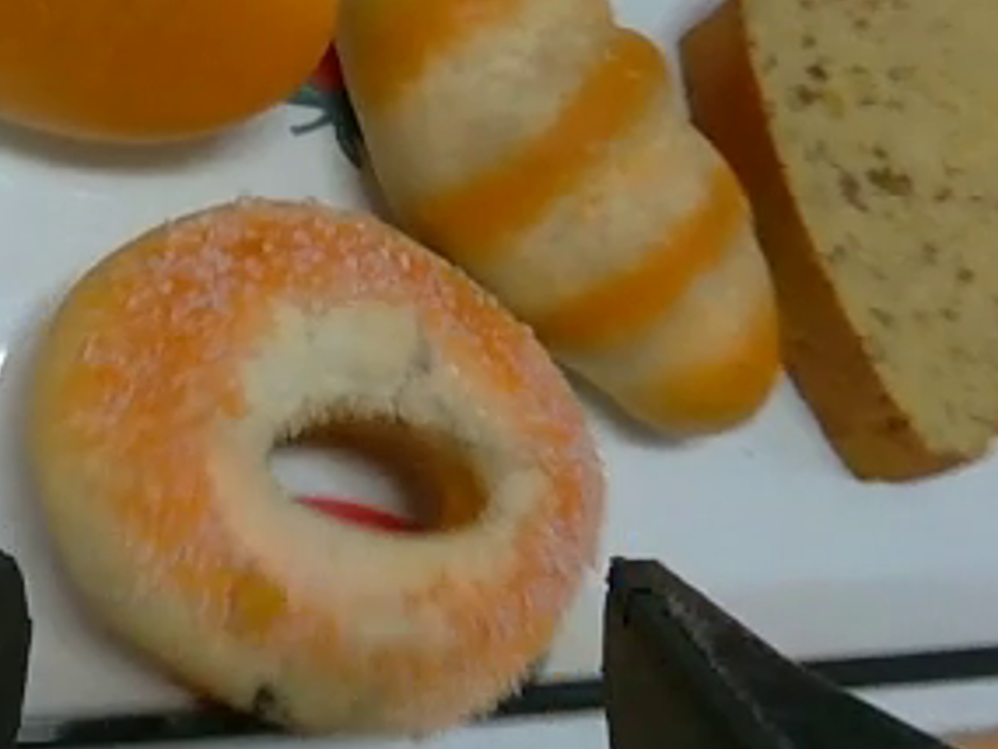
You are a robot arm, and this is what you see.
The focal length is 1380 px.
Q1. In a list sorted by decreasing x-coordinate, would an object exactly at the image centre come before or after the bagel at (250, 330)?
A) before
B) after
A1. A) before

Q2. Suppose a toy car drives from the bagel straight to the photo's left side. Does it have to cross the middle of the photo?
A) no
B) yes
A2. A) no

